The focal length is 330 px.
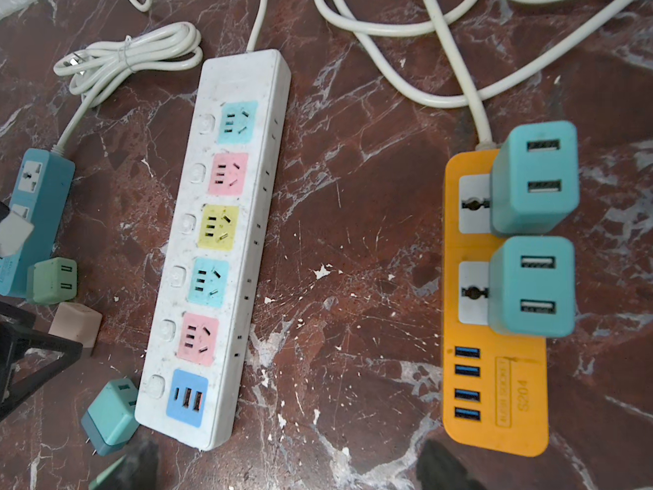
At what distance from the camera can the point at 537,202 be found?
0.16m

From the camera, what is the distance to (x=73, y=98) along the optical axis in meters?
0.40

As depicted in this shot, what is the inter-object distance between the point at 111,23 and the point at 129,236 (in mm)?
270

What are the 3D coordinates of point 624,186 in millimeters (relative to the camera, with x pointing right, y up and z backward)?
(173, 31, -226)

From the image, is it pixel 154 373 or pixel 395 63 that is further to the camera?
pixel 395 63

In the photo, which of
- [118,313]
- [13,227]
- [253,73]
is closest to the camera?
[13,227]

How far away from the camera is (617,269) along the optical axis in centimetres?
21.7

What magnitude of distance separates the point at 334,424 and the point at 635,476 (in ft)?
0.54

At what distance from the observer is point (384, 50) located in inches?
11.32

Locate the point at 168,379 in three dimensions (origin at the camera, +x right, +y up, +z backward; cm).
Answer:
(-12.6, -10.1, -24.7)

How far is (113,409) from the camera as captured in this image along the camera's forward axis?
0.26 m

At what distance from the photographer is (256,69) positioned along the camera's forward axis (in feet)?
0.93

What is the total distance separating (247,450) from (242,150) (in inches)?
8.82

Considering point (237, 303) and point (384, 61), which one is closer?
point (237, 303)

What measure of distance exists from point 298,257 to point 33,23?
550 millimetres

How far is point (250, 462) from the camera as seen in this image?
0.25m

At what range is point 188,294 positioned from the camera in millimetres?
258

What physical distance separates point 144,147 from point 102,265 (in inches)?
4.97

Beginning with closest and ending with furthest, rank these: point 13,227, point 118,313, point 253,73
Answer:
1. point 13,227
2. point 253,73
3. point 118,313

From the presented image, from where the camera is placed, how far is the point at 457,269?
210 mm

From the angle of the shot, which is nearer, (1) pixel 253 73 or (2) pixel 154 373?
(2) pixel 154 373

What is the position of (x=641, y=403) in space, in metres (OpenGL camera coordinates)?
(0.168, -0.081, -0.201)

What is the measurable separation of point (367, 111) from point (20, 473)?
48.7cm
